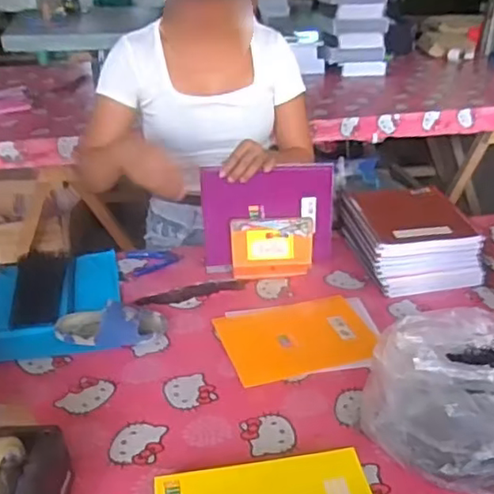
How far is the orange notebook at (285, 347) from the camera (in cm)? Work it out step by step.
Opposite edges: (226, 353), (374, 327)
Real span ≈ 25.5 cm
Apparent span = √((374 - 226)² + (353 - 327)²) = 150 px
Focal length ≈ 620 px
Distance = focal length × real span / apparent span = 620 × 25.5 / 150 = 105.4 cm
